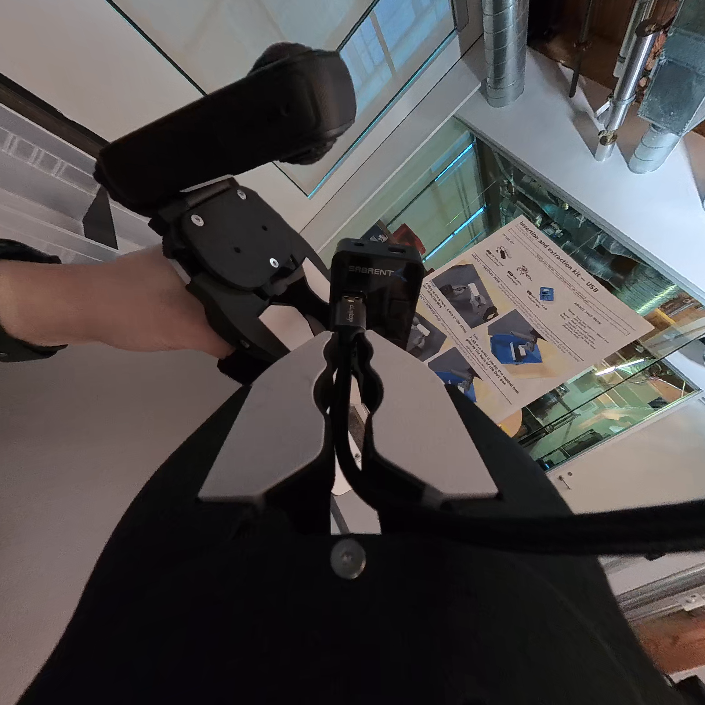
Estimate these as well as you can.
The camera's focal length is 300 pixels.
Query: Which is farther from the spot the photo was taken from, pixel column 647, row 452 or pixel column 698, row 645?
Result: pixel column 647, row 452
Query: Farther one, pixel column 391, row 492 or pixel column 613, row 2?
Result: pixel column 613, row 2
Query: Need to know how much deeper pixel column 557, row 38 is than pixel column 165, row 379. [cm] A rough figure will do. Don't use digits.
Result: two hundred twenty-three centimetres
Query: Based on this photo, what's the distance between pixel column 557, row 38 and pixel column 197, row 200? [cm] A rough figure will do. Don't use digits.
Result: four hundred sixteen centimetres
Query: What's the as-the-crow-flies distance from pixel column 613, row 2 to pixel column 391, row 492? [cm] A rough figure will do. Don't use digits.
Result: four hundred one centimetres
